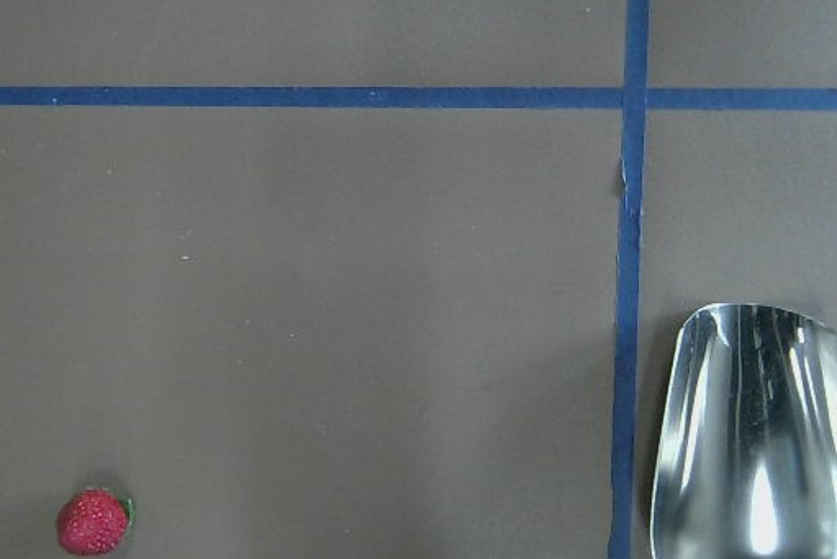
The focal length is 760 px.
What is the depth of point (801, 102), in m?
0.343
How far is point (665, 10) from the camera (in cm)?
35.2
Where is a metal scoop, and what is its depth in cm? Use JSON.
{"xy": [764, 533], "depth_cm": 32.2}
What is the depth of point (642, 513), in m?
0.347
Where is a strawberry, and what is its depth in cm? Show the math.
Pixel: (94, 523)
Opposite edges: (56, 522), (131, 522)
Span in the image = 131 - 56 = 75 px
Actual span ≈ 3.5 cm
Depth = focal length * actual span / span in the image = 760 * 3.5 / 75 = 35.5 cm
